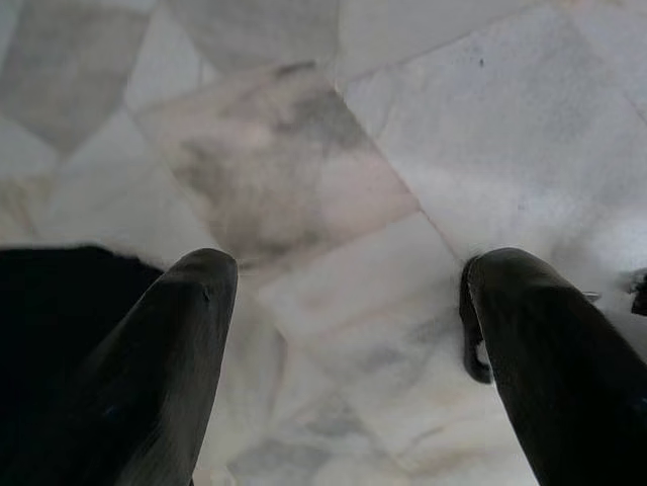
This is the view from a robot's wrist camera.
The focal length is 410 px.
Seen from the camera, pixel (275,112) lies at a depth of 0.665 m.
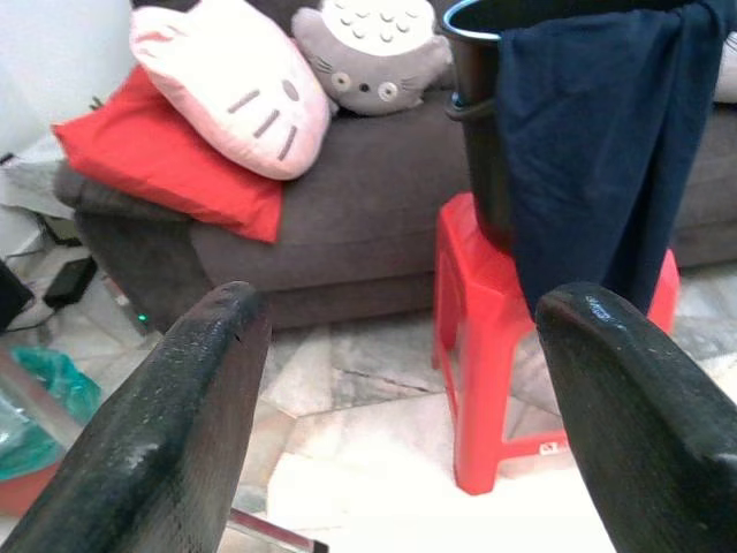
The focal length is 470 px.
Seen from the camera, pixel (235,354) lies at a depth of 0.075 m.
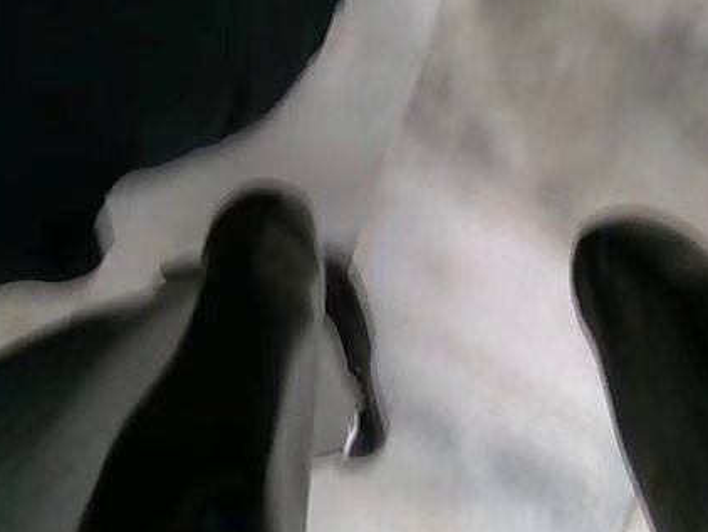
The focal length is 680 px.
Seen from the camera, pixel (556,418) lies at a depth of 0.597 m.
